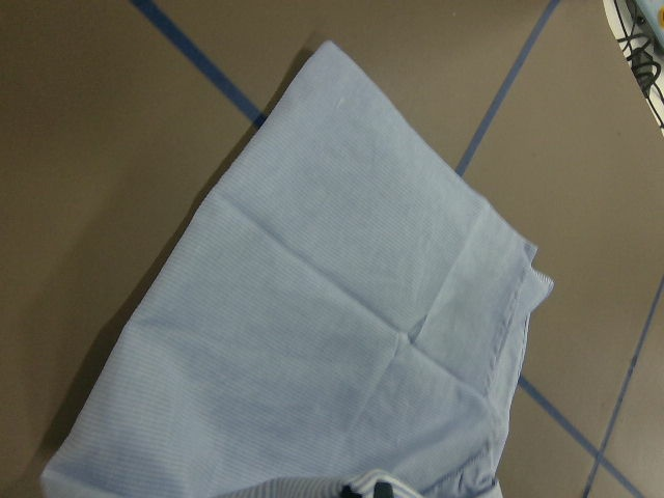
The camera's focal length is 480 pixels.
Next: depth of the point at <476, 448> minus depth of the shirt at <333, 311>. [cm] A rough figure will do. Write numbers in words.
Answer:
Eight centimetres
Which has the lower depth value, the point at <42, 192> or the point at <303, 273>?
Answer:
The point at <42, 192>
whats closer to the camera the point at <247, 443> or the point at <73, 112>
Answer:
The point at <73, 112>
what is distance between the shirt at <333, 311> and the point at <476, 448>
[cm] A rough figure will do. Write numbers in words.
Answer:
Twenty centimetres
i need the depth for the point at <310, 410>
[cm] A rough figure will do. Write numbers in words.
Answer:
Thirty-four centimetres
